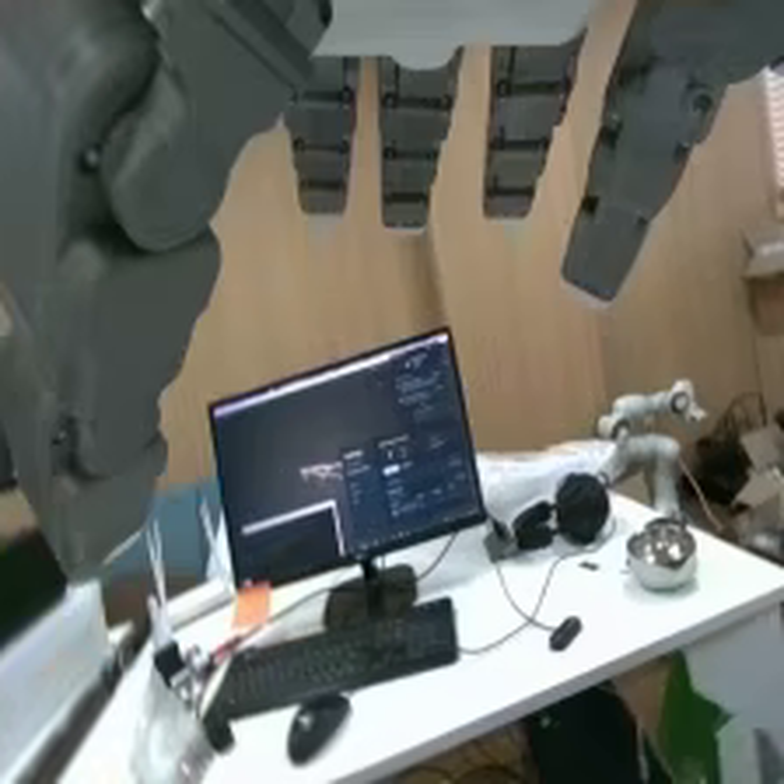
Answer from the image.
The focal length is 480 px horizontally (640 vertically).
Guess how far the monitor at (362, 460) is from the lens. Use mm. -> Its depth is about 1029 millimeters.
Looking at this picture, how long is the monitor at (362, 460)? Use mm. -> Best guess, 542 millimeters.
